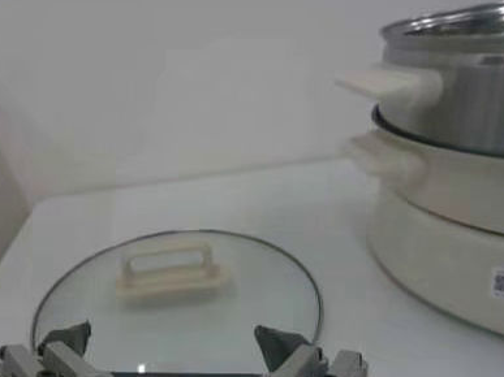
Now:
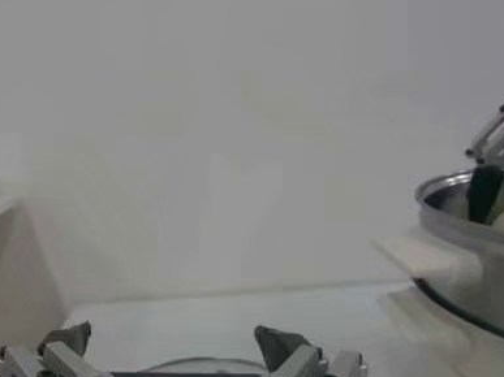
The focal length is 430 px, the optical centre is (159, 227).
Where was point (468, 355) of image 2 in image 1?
[424, 182]
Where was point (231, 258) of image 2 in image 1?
[194, 141]
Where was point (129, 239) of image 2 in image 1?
[89, 127]
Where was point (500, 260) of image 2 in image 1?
[463, 72]
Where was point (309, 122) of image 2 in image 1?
out of view
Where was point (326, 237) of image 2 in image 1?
[289, 114]
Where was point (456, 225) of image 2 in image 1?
[420, 45]
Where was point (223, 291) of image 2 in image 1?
[188, 177]
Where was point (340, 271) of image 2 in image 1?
[303, 149]
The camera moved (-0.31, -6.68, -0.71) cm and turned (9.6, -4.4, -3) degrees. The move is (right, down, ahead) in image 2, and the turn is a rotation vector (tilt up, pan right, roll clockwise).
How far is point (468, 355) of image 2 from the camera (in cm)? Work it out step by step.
Same point in image 1: (424, 182)
Lens distortion: small
With the camera's turn undone = (424, 182) rotated by (-9.6, 4.4, 3) degrees = (472, 269)
Shift in y = 269 - 355 = -86 px
Pixels from centre = 269 - 227 = 42 px
Depth = (focal length * move down - pixels from centre * move ahead) / shift = (430 * (-6.68) - 42 * (-0.71)) / (-86) = (-2872.4 - (-29.82)) / (-86) = -2842.58 / (-86) = 33.1 cm
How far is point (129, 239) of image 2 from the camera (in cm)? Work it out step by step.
Same point in image 1: (89, 127)
Lens distortion: small
With the camera's turn undone = (89, 127) rotated by (-9.6, 4.4, 3) degrees = (127, 199)
Shift in y = 199 - 239 = -40 px
Pixels from centre = 199 - 227 = -28 px
Depth = (focal length * move down - pixels from centre * move ahead) / shift = (430 * (-6.68) - (-28) * (-0.71)) / (-40) = (-2872.4 - 19.88) / (-40) = -2892.28 / (-40) = 72.3 cm
